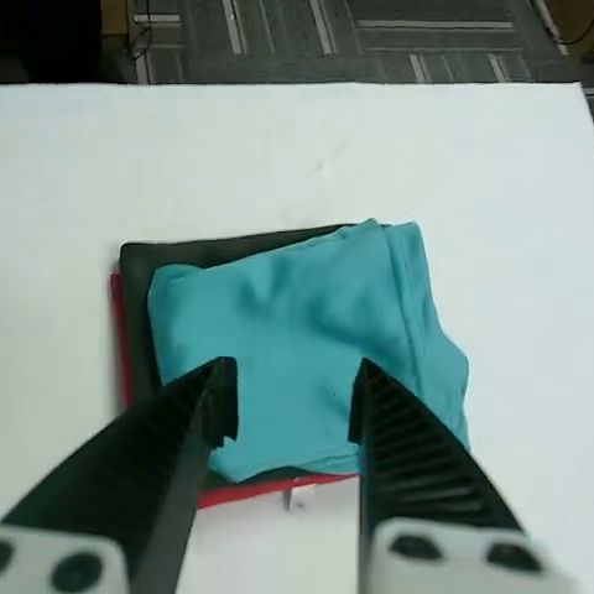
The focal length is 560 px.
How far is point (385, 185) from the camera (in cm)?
41.4
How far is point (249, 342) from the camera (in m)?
0.294
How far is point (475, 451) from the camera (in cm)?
35.4
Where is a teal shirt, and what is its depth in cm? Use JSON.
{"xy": [293, 311], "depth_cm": 29.9}
